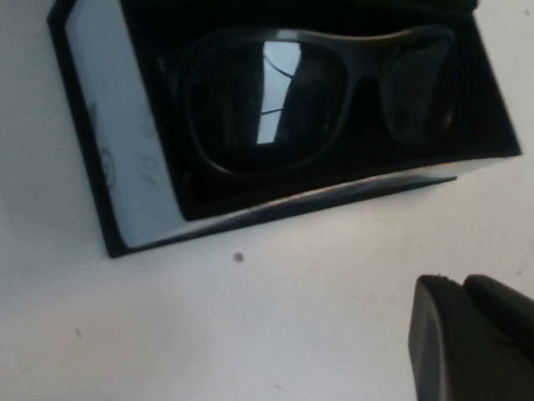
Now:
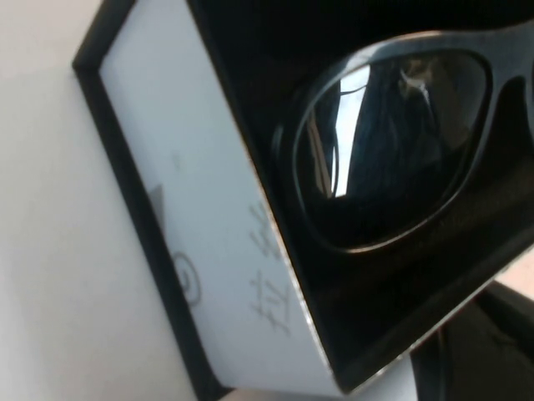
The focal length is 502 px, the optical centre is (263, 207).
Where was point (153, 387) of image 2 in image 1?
[77, 239]
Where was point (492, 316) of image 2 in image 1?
on the gripper
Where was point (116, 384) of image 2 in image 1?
[50, 231]
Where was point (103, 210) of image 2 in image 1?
[58, 118]
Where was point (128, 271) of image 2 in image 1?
[70, 161]
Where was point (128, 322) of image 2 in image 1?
[65, 195]
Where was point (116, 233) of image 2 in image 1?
[65, 135]
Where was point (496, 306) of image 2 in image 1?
on the gripper
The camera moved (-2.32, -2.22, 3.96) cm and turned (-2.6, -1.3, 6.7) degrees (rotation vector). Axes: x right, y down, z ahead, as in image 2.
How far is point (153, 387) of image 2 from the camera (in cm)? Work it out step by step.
Match in image 1: (77, 239)
Lens distortion: small
Without the rotation = (77, 239) rotated by (2.6, 1.3, -6.7) degrees = (94, 237)
Disparity in y = 237 − 387 = -150 px
Pixels from centre = 237 − 207 = 30 px
Depth = (focal length × move down − pixels from centre × move ahead) ÷ disparity = (502 × (-2.22) − 30 × 3.96) ÷ (-150) = (-1114.44 − 118.8) ÷ (-150) = -1233.24 ÷ (-150) = 8.2 cm
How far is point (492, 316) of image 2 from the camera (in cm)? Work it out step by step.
Match in image 1: it moves with the camera, so can't triangulate
Depth ≈ 9.2 cm
